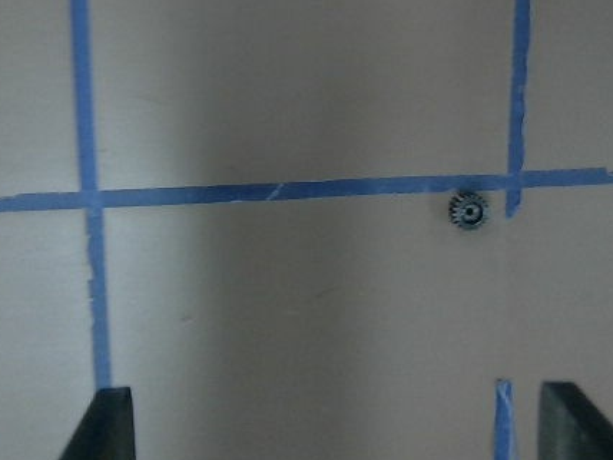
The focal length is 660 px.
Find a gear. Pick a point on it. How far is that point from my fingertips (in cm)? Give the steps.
Where the fingertips would meet: at (331, 398), depth ≈ 16.0 cm
Gear: at (469, 211), depth ≈ 38.7 cm
Forward = object depth - fingertip depth = 38.7 - 16.0 = 22.7 cm
Right of the fingertips ≈ 9.8 cm
Down from the fingertips ≈ -2.8 cm
Total distance = √(forward² + right² + down²) = √(22.7² + 9.8² + (-2.8)²) = 24.9 cm
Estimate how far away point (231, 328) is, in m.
0.394
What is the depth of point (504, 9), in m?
0.373
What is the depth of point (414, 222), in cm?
39.0
